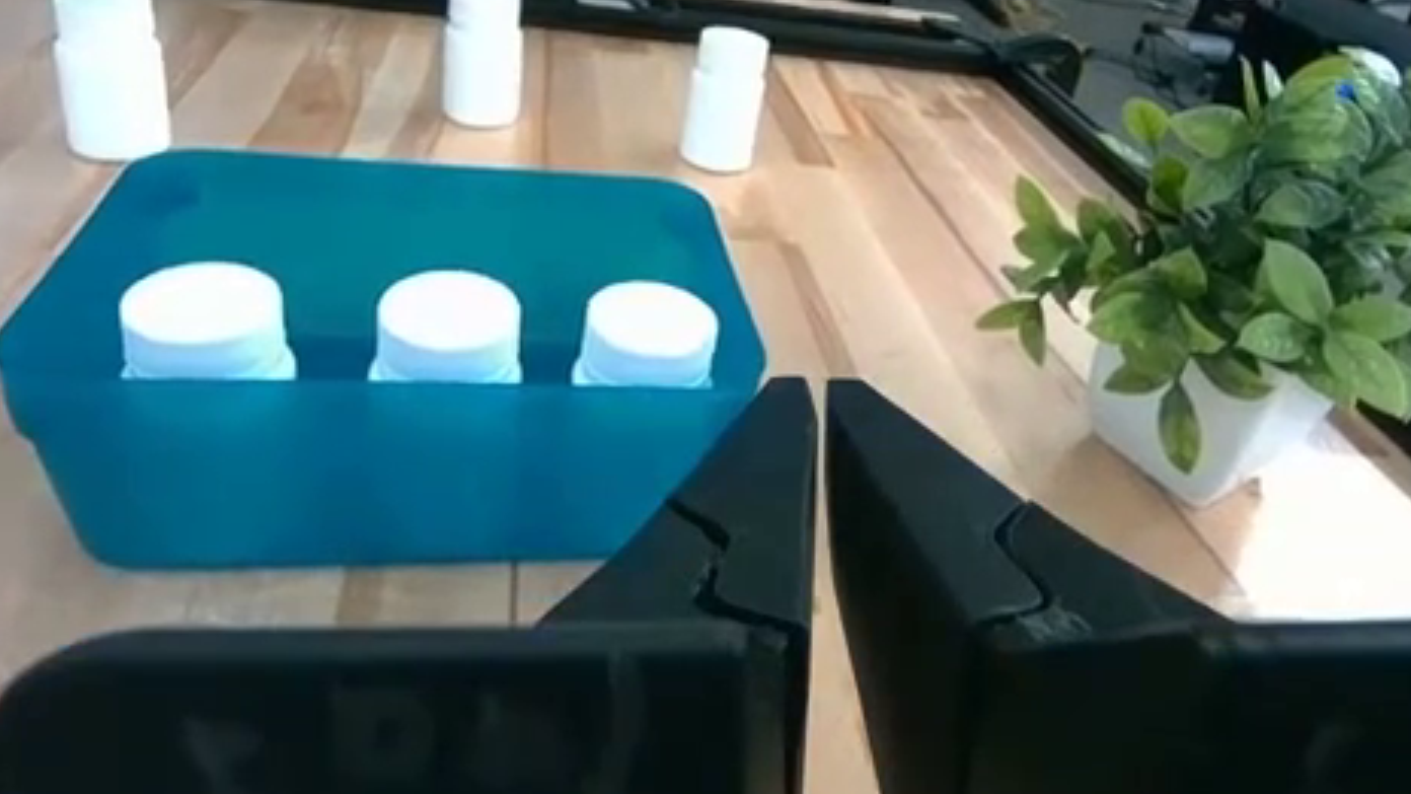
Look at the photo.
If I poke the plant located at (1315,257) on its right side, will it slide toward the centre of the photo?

Yes.

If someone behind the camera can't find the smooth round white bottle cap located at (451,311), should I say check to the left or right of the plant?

Left.

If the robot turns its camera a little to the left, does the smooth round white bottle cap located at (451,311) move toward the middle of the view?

Yes.

